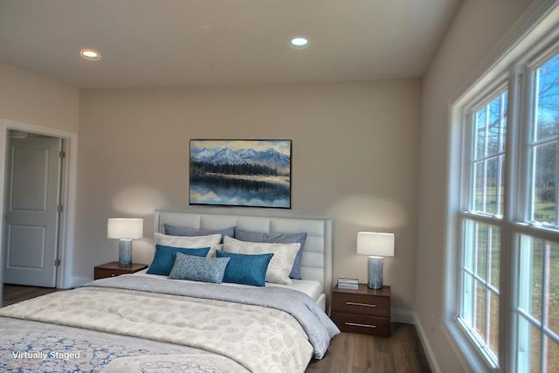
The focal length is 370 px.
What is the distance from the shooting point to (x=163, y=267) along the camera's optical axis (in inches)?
140

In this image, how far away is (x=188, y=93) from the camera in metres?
4.46

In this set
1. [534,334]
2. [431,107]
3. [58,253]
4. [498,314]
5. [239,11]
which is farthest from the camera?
[58,253]

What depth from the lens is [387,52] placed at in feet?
10.5

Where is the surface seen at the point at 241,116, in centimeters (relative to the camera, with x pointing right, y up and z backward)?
(-44, 82, -430)

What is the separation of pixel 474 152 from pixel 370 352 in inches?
74.8

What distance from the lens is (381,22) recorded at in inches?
104

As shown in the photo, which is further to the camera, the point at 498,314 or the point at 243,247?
the point at 243,247

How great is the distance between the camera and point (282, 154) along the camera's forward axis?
4160 millimetres

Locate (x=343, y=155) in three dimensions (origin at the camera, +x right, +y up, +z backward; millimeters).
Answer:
(705, 336, -4035)

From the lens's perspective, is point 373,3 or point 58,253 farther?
point 58,253

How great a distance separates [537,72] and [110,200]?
15.1 ft

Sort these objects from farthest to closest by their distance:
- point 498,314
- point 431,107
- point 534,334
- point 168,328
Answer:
point 431,107 → point 168,328 → point 498,314 → point 534,334

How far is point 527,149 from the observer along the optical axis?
1468mm

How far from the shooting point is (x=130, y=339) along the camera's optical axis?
2.00 metres

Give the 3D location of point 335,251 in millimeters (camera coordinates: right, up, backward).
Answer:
(619, -710, -4035)

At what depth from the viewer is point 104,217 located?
4.73 meters

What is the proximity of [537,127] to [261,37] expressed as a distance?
7.02 ft

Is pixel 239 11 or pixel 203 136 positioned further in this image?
pixel 203 136

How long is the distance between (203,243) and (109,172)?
5.99 ft

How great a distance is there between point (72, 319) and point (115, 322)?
0.29 metres

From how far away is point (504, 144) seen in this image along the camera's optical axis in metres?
1.74

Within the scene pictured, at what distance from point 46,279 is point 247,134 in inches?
129
